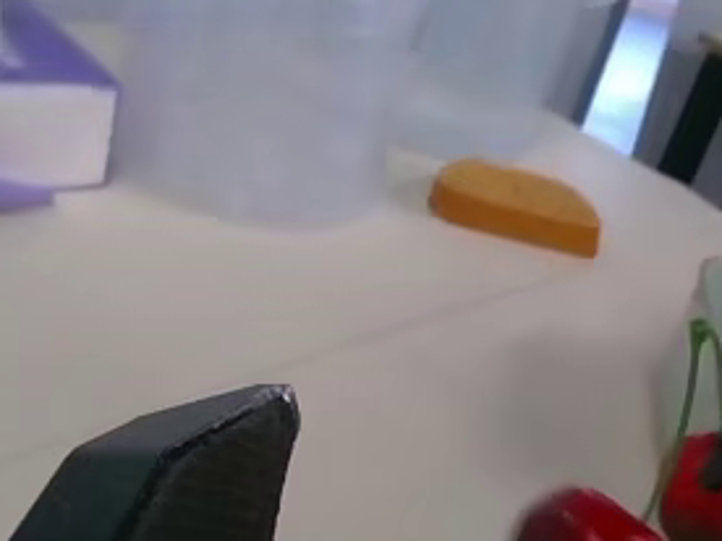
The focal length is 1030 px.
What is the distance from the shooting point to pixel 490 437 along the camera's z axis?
47.5cm

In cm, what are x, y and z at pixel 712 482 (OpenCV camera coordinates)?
(7.2, 4.3, 20.2)

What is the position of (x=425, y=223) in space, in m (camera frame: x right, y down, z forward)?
(0.042, -0.030, 0.668)

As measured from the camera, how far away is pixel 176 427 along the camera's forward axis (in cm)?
8.5

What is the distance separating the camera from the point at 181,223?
1.925ft

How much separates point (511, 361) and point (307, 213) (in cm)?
15.0

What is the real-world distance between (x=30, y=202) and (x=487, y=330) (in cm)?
24.0

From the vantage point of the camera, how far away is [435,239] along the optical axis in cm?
65.2

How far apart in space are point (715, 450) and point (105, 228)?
41.3 centimetres

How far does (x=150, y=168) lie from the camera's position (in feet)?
1.966

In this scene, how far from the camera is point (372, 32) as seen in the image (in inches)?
21.70

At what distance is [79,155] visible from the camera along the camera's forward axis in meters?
0.574

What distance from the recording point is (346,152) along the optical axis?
59.9 centimetres

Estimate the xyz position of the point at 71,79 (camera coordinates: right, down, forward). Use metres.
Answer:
(-0.142, -0.095, 0.558)

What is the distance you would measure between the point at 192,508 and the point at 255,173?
20.25 inches

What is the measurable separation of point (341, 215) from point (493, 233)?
0.108 m

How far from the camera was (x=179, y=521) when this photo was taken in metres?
0.075
